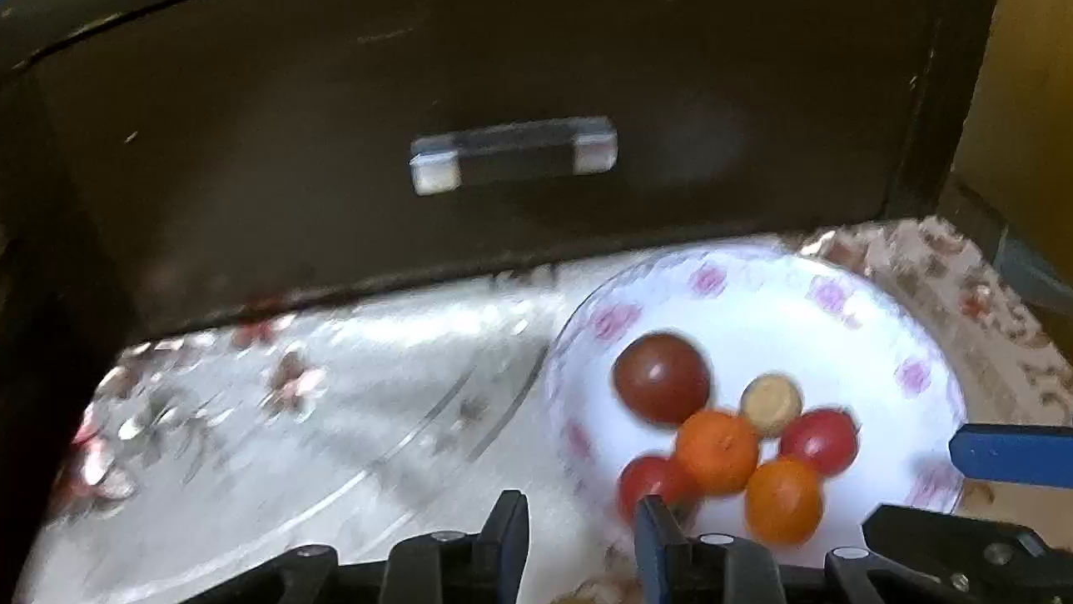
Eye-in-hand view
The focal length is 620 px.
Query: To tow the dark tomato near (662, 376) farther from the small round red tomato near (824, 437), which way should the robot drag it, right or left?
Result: left
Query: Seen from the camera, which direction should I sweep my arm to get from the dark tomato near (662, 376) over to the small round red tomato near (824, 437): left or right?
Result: right
